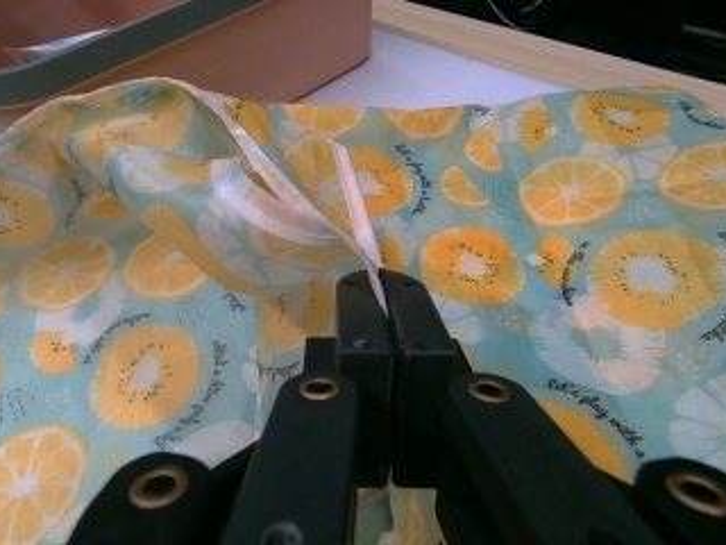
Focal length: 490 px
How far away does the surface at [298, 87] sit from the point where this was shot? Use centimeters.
32.8 cm
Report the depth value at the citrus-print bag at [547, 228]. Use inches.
9.6 in
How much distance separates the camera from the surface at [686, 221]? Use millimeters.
223 mm
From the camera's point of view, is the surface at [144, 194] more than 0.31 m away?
No
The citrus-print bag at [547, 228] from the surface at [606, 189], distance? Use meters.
0.036 m
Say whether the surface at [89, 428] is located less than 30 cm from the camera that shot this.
Yes
